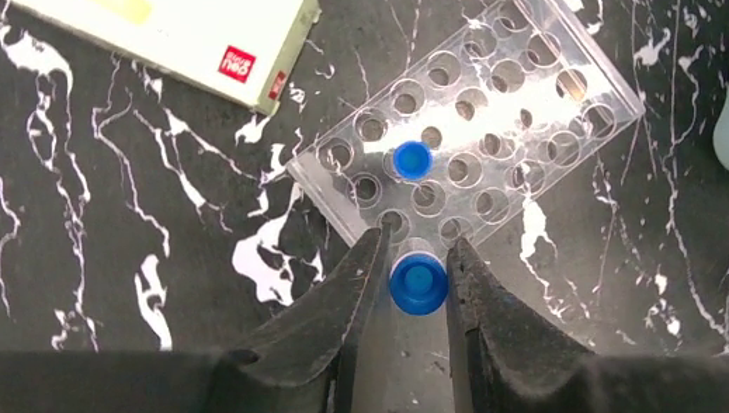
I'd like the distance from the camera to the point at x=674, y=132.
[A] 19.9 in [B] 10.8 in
[B]
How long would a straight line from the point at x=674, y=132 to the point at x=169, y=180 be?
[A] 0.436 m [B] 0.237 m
[B]
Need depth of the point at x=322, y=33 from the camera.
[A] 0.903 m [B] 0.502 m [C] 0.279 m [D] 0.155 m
[C]
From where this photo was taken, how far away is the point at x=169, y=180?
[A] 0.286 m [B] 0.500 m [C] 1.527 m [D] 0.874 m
[A]
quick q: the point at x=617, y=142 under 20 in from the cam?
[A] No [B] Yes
[B]
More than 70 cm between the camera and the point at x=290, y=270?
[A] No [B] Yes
[A]
